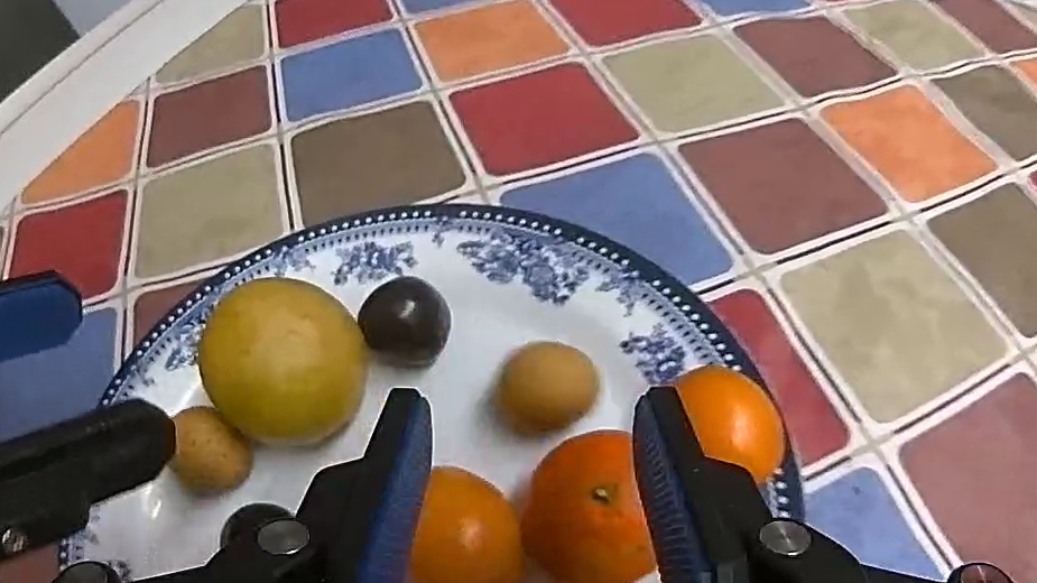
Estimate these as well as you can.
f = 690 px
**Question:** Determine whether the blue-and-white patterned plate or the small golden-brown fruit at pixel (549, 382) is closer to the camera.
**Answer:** small golden-brown fruit

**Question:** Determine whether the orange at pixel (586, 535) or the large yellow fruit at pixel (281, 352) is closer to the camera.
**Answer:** orange

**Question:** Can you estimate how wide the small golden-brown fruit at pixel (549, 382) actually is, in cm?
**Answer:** 2.8

